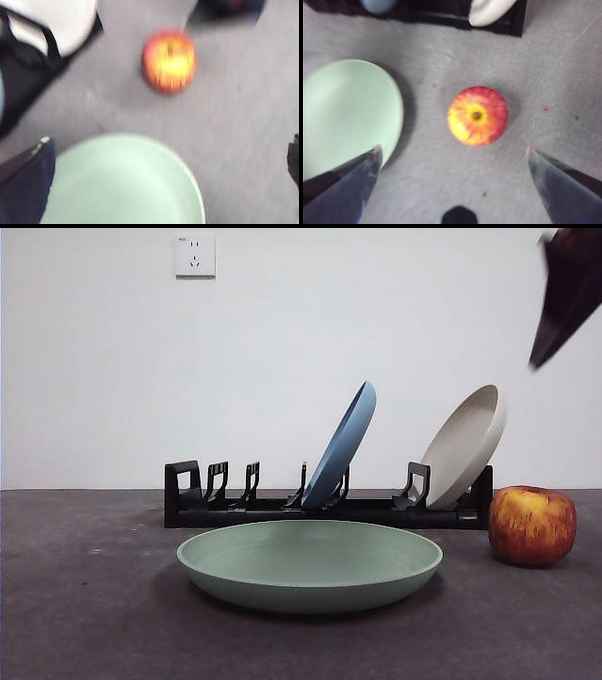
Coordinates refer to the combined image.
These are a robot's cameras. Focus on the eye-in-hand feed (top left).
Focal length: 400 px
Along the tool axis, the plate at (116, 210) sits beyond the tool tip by 24.8 cm.
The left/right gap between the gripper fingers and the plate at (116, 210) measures 6.3 cm to the left.
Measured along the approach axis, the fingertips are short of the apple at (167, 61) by 34.5 cm.
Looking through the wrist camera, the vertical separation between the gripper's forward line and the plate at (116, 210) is 23.2 cm down.
